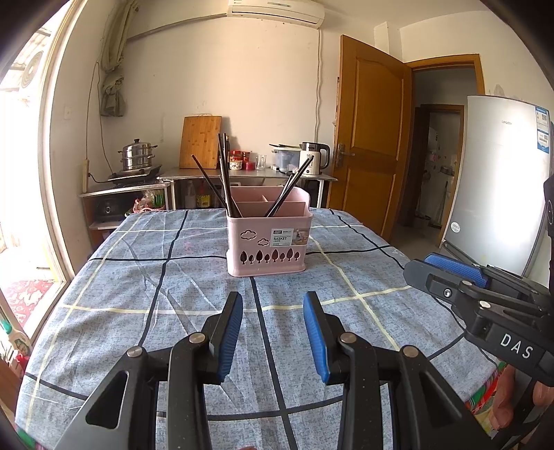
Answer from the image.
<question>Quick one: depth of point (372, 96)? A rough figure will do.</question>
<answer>around 1.3 metres</answer>
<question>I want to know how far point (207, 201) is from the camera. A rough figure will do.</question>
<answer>around 1.6 metres</answer>
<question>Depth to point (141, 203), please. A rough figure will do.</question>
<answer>around 1.2 metres</answer>
